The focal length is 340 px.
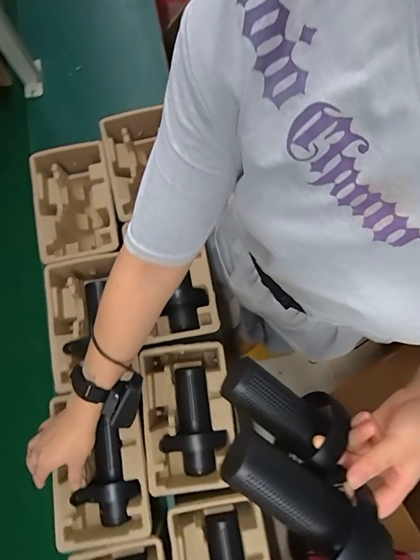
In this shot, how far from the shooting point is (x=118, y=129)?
0.677 metres

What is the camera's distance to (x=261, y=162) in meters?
0.244

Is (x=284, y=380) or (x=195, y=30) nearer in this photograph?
(x=195, y=30)

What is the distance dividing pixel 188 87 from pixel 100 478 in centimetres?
58.7

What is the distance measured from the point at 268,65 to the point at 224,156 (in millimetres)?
74

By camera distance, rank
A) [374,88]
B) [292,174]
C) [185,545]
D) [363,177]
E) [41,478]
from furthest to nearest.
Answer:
[185,545] > [41,478] > [292,174] > [363,177] > [374,88]

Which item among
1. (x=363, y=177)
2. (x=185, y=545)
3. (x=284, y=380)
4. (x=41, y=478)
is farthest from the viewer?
(x=284, y=380)

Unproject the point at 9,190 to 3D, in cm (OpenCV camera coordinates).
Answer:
(-81.6, -36.5, 136.9)

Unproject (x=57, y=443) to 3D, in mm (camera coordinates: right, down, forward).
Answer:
(-207, 223, 457)

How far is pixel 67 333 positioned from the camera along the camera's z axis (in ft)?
1.969

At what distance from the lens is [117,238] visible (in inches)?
24.28

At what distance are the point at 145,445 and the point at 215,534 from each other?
0.190 m

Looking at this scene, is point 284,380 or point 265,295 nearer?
point 265,295

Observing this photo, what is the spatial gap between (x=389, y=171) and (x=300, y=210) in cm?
7.7

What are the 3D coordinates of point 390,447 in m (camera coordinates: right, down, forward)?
(0.173, 0.161, 0.323)

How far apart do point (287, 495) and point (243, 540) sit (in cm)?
29.3

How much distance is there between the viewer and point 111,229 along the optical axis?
2.025 feet

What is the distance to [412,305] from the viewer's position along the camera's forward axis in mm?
257

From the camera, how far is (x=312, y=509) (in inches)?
12.60

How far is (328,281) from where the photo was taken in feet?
1.002

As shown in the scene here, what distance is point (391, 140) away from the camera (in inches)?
7.42

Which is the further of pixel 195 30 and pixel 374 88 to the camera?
pixel 195 30
